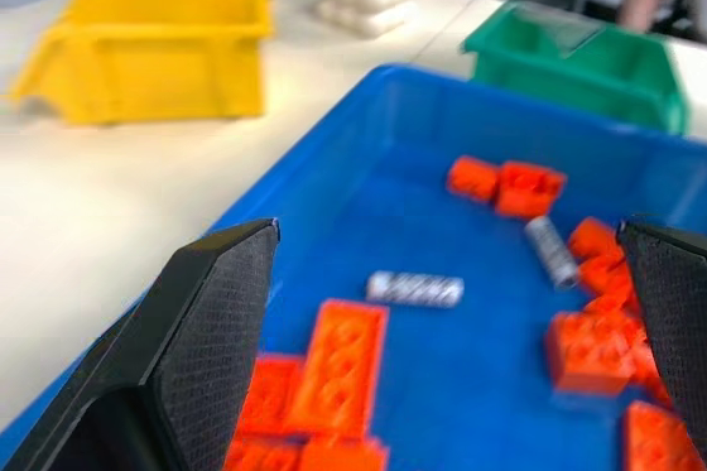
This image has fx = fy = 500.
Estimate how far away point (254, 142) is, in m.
0.367
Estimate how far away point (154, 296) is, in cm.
6.7
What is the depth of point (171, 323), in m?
0.062
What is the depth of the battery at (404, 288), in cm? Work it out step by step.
Real span ≈ 4.8 cm
Edge pixels: (366, 285), (462, 293)
Span in pixels = √((462 - 366)² + (293 - 285)²) = 96 px
Depth = focal length × real span / span in pixels = 500 × 4.8 / 96 = 25.0 cm
